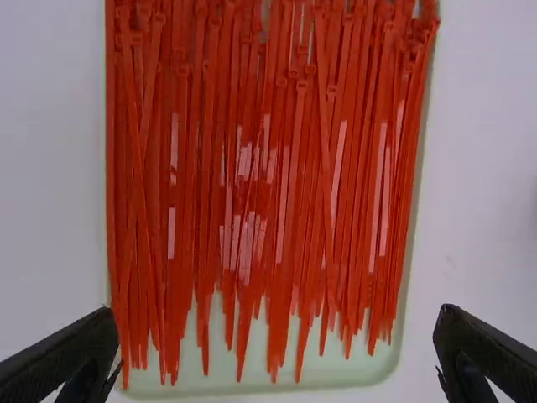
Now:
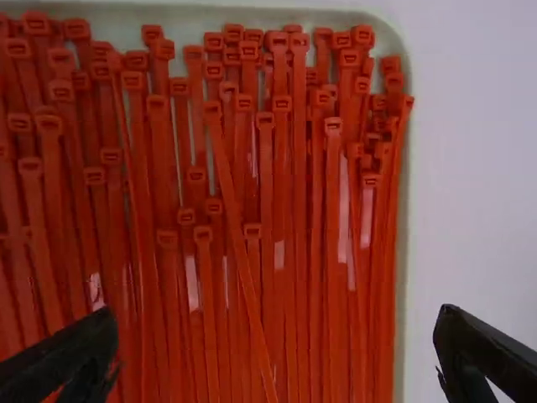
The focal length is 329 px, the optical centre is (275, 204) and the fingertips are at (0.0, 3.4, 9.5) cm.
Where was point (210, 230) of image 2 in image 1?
[307, 83]
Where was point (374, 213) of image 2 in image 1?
[408, 93]
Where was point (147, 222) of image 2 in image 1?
[271, 71]
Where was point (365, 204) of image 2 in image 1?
[403, 84]
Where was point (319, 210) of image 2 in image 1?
[373, 83]
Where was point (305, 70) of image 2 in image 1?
out of view
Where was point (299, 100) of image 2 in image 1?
[370, 10]
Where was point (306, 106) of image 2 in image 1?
[374, 13]
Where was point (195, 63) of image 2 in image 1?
out of view
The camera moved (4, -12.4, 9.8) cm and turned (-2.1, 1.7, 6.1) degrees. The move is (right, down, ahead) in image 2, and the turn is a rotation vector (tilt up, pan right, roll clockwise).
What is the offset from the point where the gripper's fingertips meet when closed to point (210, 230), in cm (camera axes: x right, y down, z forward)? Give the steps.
In image 1: (307, 83)
Lens distortion: small
Without the rotation = (307, 83) rotated by (2.1, -1.7, -6.1) degrees = (284, 67)
Parallax in y = 67 - 230 = -163 px
Pixels from centre = 67 - 204 = -137 px
Depth = (focal length · move down - pixels from centre · move ahead) / parallax = (329 · (-12.4) - (-137) · 9.8) / (-163) = (-4079.6 - (-1342.6)) / (-163) = -2737 / (-163) = 16.8 cm
Right of the camera = (x - centre x) · depth / focal length = (210 - 275) · 16.8 / 329 = -3.3 cm
Down from the camera = (y - centre y) · depth / focal length = (230 - 204) · 16.8 / 329 = 1.3 cm
Offset = (right, down, depth) - fingertips = (-3.3, 1.3, 16.8) - (0.0, 3.4, 9.5) = (-3.3, -2.1, 7.3) cm
Between the fingers? no
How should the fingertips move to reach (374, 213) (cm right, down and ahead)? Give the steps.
In image 1: (408, 93)
Lens distortion: small
Without the rotation = (408, 93) rotated by (2.1, -1.7, -6.1) degrees = (385, 68)
Parallax in y = 68 - 213 = -145 px
Pixels from centre = 68 - 204 = -136 px
Depth = (focal length · move down - pixels from centre · move ahead) / parallax = (329 · (-12.4) - (-136) · 9.8) / (-145) = (-4079.6 - (-1332.8)) / (-145) = -2746.8 / (-145) = 18.9 cm
Right of the camera = (x - centre x) · depth / focal length = (374 - 275) · 18.9 / 329 = 5.7 cm
Down from the camera = (y - centre y) · depth / focal length = (213 - 204) · 18.9 / 329 = 0.5 cm
Offset = (right, down, depth) - fingertips = (5.7, 0.5, 18.9) - (0.0, 3.4, 9.5) = (5.7, -2.9, 9.4) cm
Between the fingers? no
